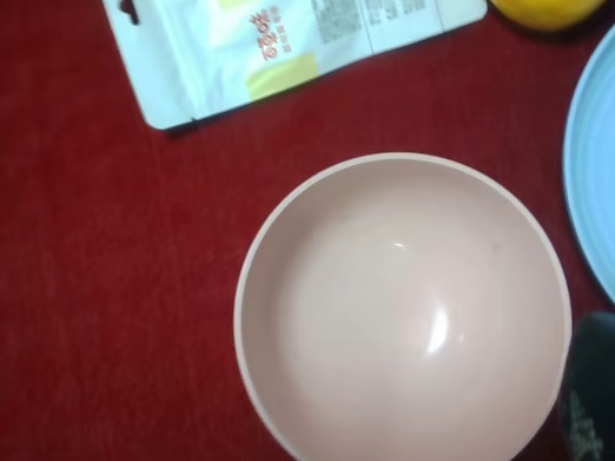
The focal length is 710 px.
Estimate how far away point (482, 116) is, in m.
0.398
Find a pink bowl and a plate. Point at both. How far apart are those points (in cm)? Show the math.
Pink bowl: at (403, 313), depth ≈ 37.7 cm
Plate: at (590, 164), depth ≈ 39.1 cm
Gap in the image plane ≈ 13.0 cm
Depth gap = 39.1 - 37.7 = 1.4 cm
Straight-line distance = √(gap in the image plane² + depth gap²) = √(13.0² + 1.4²) = 13.1 cm
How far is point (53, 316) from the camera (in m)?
0.375
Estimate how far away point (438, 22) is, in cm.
39.6
